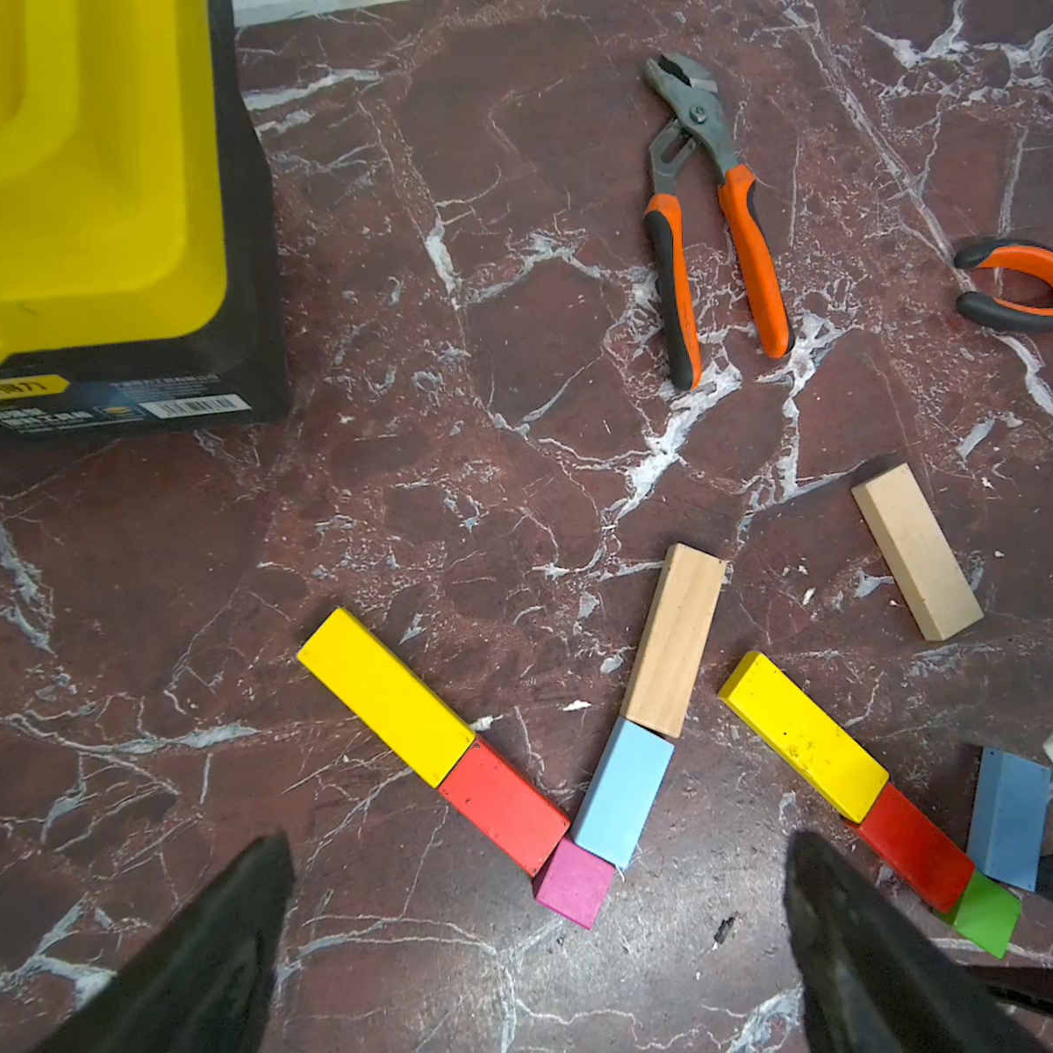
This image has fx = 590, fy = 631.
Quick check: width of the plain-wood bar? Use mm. About 35 mm
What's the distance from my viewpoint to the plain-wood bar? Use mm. About 329 mm
